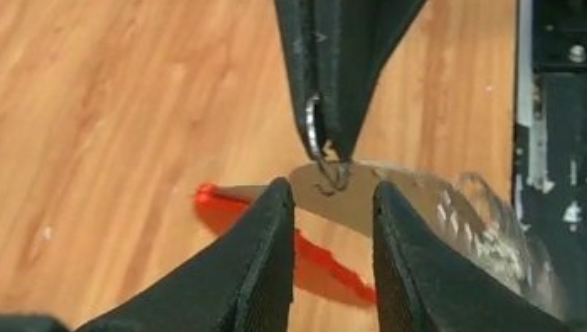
What's the distance from my viewpoint to the point at (190,81)? 64.9 centimetres.
Range to the point at (155,90)? 65.1 centimetres.
The point at (81,189) is less than 40 centimetres from camera, true? No.
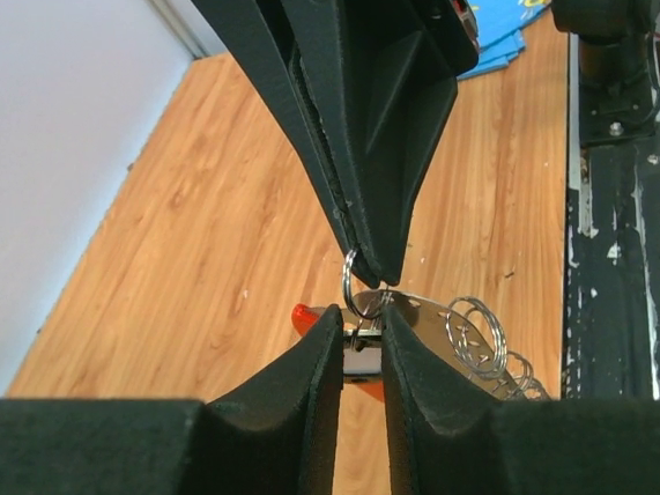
What's the distance from my viewpoint to the point at (584,326)? 40.4 centimetres.
Range to the point at (258,354)? 54.4 centimetres.
The point at (88,376) is less than 30 centimetres from camera, true? No.
